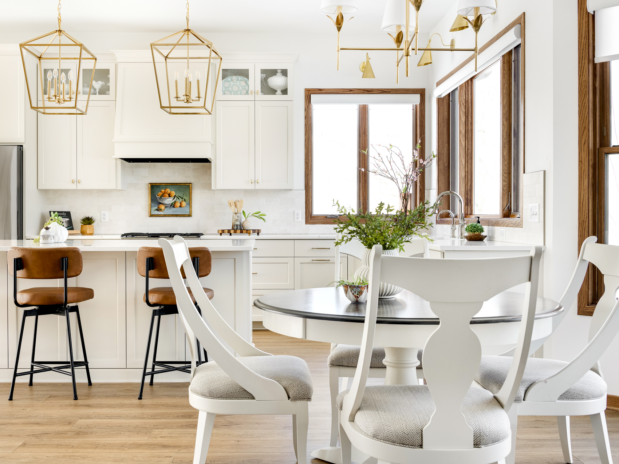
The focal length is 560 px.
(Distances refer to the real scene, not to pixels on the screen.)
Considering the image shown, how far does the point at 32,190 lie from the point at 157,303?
286 cm

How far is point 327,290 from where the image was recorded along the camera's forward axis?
2.26 meters

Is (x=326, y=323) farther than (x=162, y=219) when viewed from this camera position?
No

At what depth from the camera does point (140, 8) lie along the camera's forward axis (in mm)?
4812

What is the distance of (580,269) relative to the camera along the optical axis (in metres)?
2.12

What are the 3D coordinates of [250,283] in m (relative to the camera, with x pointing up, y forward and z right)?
(-0.33, 3.55, -0.38)

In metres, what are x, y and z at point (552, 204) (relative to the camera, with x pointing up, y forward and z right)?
(0.15, 3.19, 1.34)

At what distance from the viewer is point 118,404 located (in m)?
2.97

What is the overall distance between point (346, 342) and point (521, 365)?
1.55 ft

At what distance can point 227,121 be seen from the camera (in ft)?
17.6

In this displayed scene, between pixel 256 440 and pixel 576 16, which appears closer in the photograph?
pixel 256 440

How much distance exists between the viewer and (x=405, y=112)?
5830 millimetres

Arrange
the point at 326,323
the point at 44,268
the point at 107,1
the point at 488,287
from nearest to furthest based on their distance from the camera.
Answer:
the point at 488,287, the point at 326,323, the point at 44,268, the point at 107,1

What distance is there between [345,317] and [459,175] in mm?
3828

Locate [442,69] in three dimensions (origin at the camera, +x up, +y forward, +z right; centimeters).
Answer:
(152, 529, 124)

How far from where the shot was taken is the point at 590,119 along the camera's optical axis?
10.4 ft

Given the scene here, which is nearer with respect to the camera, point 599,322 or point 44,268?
point 599,322

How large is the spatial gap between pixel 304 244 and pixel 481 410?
3.71 meters

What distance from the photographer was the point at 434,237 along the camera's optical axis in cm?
520

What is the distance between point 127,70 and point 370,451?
186 inches

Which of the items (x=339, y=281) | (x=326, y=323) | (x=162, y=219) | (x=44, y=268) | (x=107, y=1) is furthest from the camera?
(x=162, y=219)

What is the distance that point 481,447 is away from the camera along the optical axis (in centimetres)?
147

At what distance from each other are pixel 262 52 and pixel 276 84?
325mm
